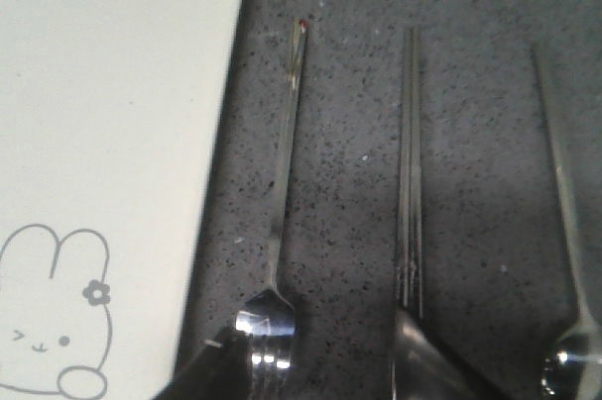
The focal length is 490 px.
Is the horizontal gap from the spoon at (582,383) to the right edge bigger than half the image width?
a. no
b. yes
a
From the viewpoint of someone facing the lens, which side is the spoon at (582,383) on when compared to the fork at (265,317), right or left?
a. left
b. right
a
